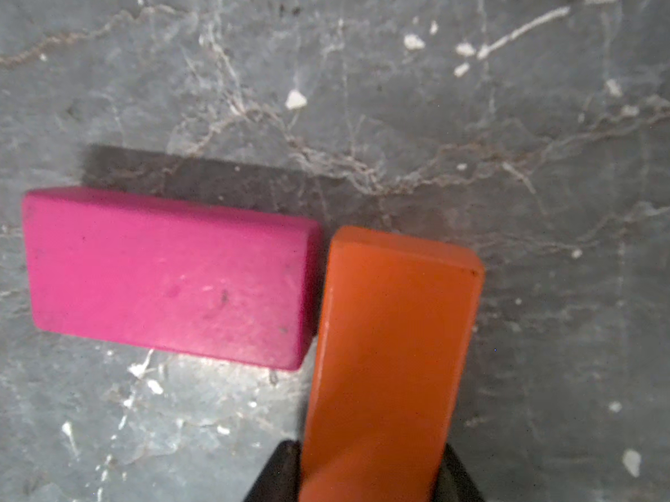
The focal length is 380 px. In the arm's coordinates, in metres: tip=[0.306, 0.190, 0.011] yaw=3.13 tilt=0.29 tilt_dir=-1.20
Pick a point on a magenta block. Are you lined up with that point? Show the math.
Magenta block: pixel (150, 272)
Spot straight below the gripper: (371, 459)
Error right in the image ≈ -0.046 m
Error up in the image ≈ 0.047 m
Image right, in the arm's axes = (cos(yaw), sin(yaw)) = (cos(3.13), sin(3.13)) = (-1.000, 0.012)
Image up, in the arm's axes = (-sin(yaw), cos(yaw)) = (-0.012, -1.000)
Move = error right × image right + error up × image up = -0.046 × (-1.000, 0.012) + 0.047 × (-0.012, -1.000) = (0.045, -0.048) m
New position = tip + move = (0.306, 0.190) + (0.045, -0.048) = (0.351, 0.142) m
Length of the move = √(0.045² + (-0.048)²) = 0.066 m
Lined up (within 0.02 m)? 0.066 ≥ 0.02, so no
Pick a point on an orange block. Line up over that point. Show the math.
Orange block: pixel (402, 284)
Spot straight below the gripper: (371, 459)
Error right in the image ≈ 0.006 m
Error up in the image ≈ 0.047 m
Image right, in the arm's axes = (cos(yaw), sin(yaw)) = (cos(3.13), sin(3.13)) = (-1.000, 0.012)
Image up, in the arm's axes = (-sin(yaw), cos(yaw)) = (-0.012, -1.000)
Move = error right × image right + error up × image up = 0.006 × (-1.000, 0.012) + 0.047 × (-0.012, -1.000) = (-0.007, -0.047) m
New position = tip + move = (0.306, 0.190) + (-0.007, -0.047) = (0.299, 0.143) m
Length of the move = √((-0.007)² + (-0.047)²) = 0.048 m
Already lined up (within 0.02 m)? 0.048 ≥ 0.02, so no
